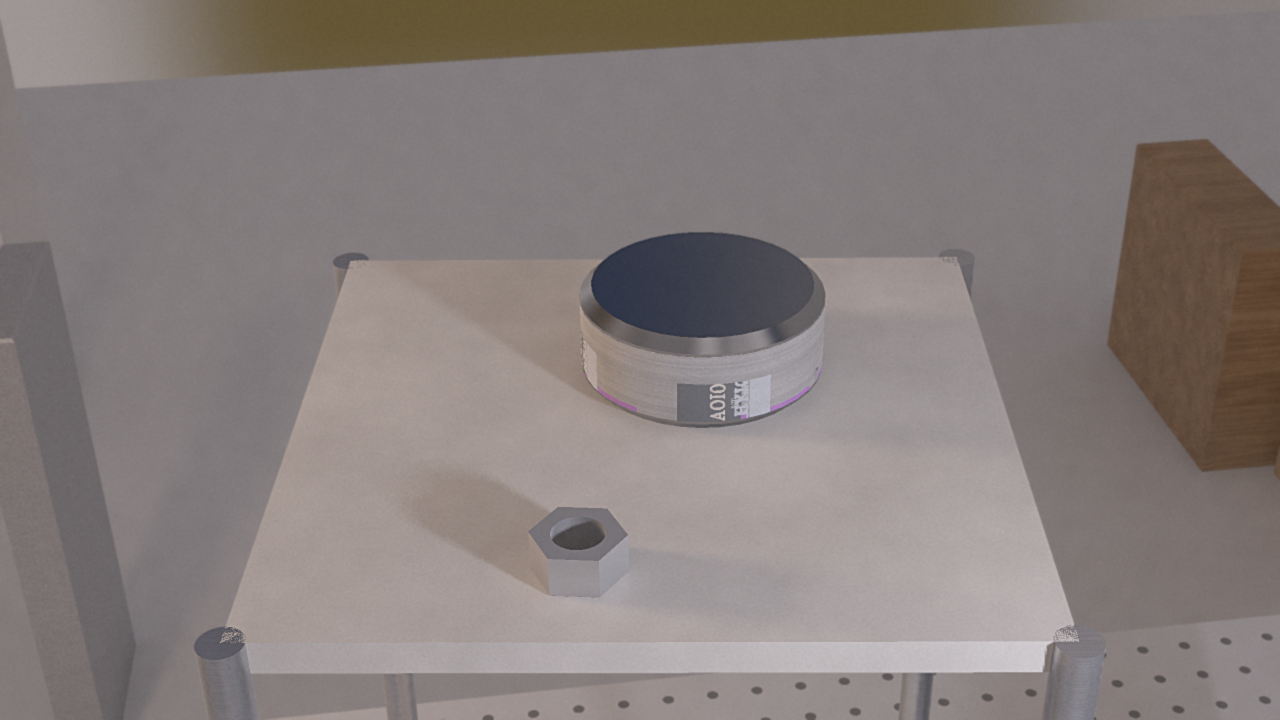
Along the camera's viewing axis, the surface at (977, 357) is sixty-one centimetres out.
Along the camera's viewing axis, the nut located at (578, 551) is forty-nine centimetres out.
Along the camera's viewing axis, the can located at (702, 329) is fifty-six centimetres out.
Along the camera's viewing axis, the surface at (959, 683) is one hundred thirty-four centimetres out.
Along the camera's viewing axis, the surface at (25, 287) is two hundred thirty-one centimetres out.
